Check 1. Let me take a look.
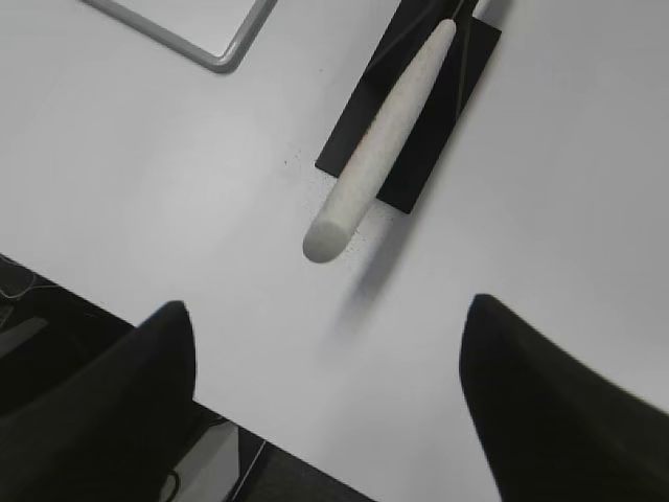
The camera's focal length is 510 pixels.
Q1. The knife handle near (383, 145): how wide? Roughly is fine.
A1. Maybe 0.02 m.

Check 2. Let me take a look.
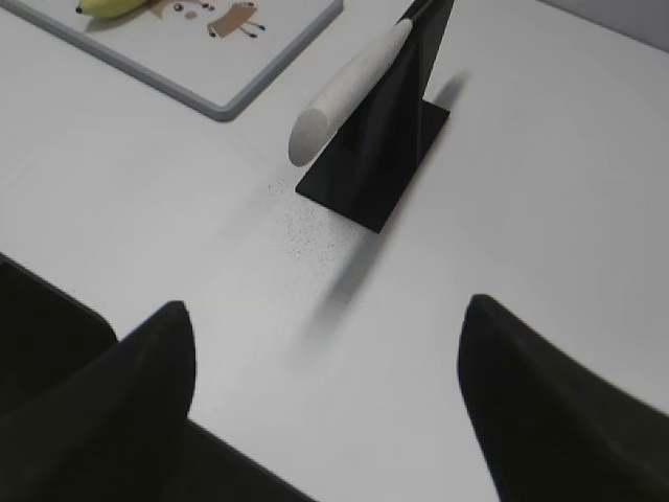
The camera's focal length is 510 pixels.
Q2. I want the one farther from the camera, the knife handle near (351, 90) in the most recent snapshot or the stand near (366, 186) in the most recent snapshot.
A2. Looks like the stand.

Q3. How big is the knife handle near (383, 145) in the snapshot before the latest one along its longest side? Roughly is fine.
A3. 0.13 m or so.

